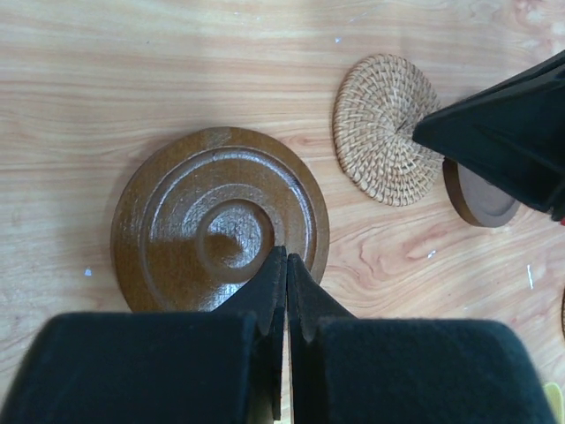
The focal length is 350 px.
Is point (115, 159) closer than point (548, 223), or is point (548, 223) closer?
point (115, 159)

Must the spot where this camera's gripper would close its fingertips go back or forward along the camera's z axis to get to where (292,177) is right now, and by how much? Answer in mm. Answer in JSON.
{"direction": "forward", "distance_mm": 31}

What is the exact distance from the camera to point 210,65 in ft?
0.546

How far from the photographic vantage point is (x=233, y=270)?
0.169 m

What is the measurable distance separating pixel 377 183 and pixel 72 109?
16.5cm

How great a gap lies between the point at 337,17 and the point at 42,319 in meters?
0.216

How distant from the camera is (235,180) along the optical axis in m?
0.166

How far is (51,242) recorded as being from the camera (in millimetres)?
136

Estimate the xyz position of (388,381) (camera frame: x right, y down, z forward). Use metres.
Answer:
(0.009, 0.015, 0.031)

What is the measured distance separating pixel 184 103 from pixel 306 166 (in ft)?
0.241

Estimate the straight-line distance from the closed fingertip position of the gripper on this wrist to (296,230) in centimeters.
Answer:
3.6

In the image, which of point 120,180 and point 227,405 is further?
point 120,180

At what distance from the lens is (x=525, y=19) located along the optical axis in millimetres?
316

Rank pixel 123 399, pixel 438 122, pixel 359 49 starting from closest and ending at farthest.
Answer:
pixel 123 399 < pixel 438 122 < pixel 359 49

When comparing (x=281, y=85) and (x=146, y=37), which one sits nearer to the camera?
(x=146, y=37)

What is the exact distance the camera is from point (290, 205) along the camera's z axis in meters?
0.181

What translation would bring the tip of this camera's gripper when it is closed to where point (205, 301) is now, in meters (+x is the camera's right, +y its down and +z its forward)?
(-0.038, 0.022, 0.012)

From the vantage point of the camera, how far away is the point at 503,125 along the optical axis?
172 millimetres

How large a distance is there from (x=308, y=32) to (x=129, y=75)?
0.102 metres

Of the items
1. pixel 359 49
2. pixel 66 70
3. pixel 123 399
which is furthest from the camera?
pixel 359 49

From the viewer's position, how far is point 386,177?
0.727ft

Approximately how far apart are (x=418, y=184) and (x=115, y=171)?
0.186 meters

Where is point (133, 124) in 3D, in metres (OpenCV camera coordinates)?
(-0.067, -0.039, 0.150)

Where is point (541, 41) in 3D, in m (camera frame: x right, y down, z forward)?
(0.248, -0.169, 0.333)

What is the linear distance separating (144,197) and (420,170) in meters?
0.180

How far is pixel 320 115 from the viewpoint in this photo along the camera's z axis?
201 mm

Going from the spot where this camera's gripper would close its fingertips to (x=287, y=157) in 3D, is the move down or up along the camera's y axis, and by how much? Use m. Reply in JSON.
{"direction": "up", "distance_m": 0.048}
